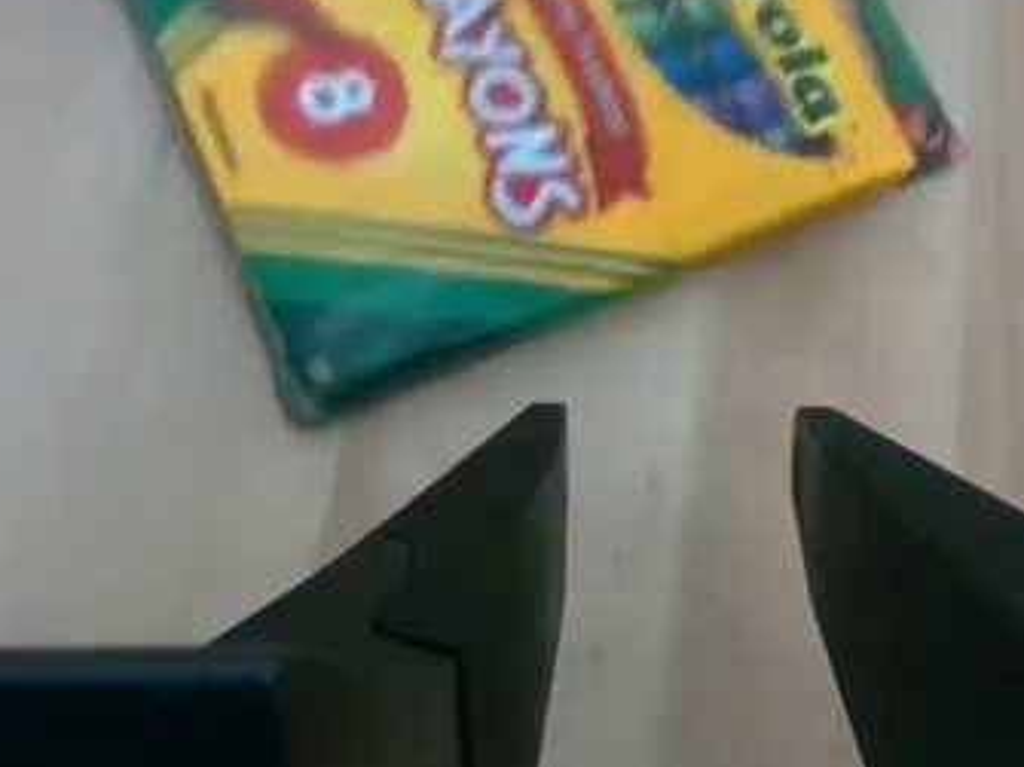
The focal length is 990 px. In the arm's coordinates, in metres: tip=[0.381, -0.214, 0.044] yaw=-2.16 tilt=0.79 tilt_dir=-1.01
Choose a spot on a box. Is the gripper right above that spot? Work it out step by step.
Box: at (527, 80)
Where the gripper would land: (591, 480)
Error right in the image: about -0.015 m
Error up in the image: about 0.050 m
Image right, in the arm's axes = (cos(yaw), sin(yaw)) = (cos(-2.16), sin(-2.16)) = (-0.556, -0.831)
Image up, in the arm's axes = (-sin(yaw), cos(yaw)) = (0.831, -0.556)
Move = error right * image right + error up * image up = -0.015 * (-0.556, -0.831) + 0.050 * (0.831, -0.556) = (0.050, -0.015) m
Goal = tip + move = (0.381, -0.214) + (0.050, -0.015) = (0.431, -0.229) m
Length of the move = sqrt(0.050^2 + (-0.015)^2) = 0.052 m
Lined up (within 0.02 m)? 0.052 >= 0.02, so no
